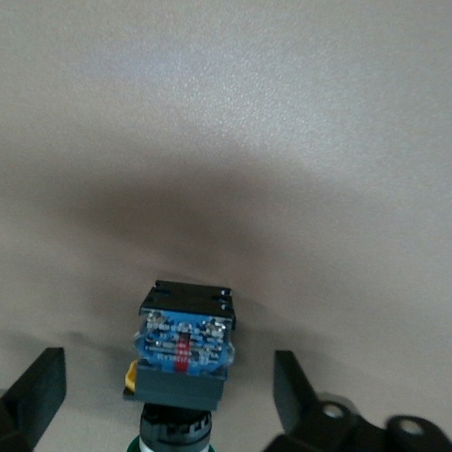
<question>Need to align with the button at (181, 353): what's my horizontal and vertical correction, in cm? Just the number. Use signs: + is right and up.</question>
<answer>0.5, 2.0</answer>
<question>From the camera, how far is the button at (181, 353), in cm? Just the number.</question>
<answer>12.8</answer>
